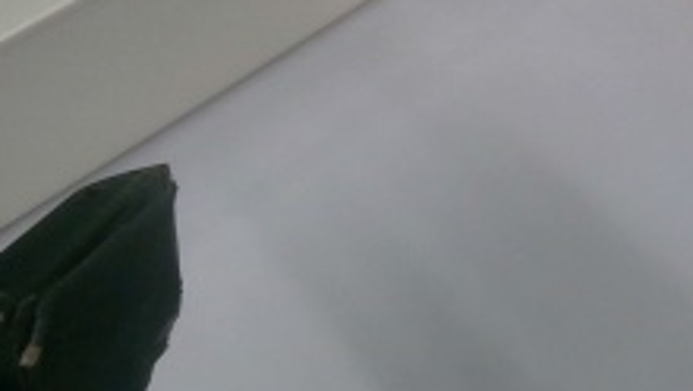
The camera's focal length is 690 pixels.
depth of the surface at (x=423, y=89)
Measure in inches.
About 12.8 inches.
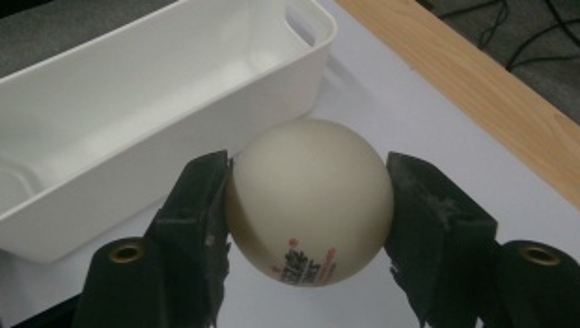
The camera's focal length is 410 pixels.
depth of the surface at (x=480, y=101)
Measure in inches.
About 16.3 inches.
